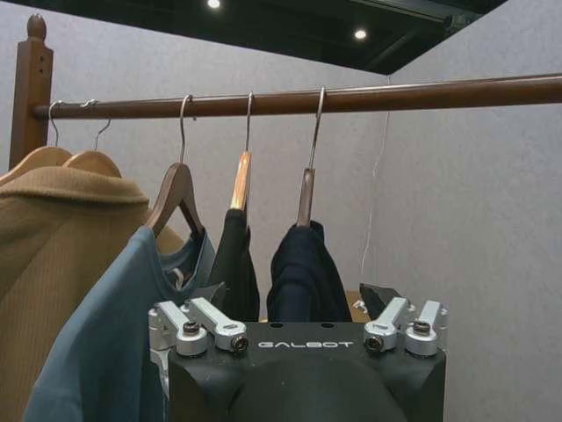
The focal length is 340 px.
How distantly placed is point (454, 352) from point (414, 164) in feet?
2.429

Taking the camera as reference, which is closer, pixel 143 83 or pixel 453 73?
pixel 453 73

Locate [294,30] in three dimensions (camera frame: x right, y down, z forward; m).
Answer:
(0.194, -1.971, 3.688)

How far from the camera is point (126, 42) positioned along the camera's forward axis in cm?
192.2

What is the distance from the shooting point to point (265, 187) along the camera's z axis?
2.075 m

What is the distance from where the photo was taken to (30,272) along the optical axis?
15.82 inches

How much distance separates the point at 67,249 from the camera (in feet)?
1.393

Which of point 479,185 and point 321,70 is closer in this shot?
point 479,185

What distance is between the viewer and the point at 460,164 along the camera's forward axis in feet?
4.127

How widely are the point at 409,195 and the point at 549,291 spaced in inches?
23.86

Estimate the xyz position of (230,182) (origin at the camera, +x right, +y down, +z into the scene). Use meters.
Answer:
(-0.271, -0.179, 2.020)

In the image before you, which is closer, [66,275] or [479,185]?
[66,275]

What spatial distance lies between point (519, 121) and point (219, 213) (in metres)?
1.478

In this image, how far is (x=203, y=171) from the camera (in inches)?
78.38

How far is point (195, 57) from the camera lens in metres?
1.982

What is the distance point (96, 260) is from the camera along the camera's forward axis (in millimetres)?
454

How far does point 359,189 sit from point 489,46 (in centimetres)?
79.4

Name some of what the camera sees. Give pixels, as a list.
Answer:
- light wooden hanger (241, 179)
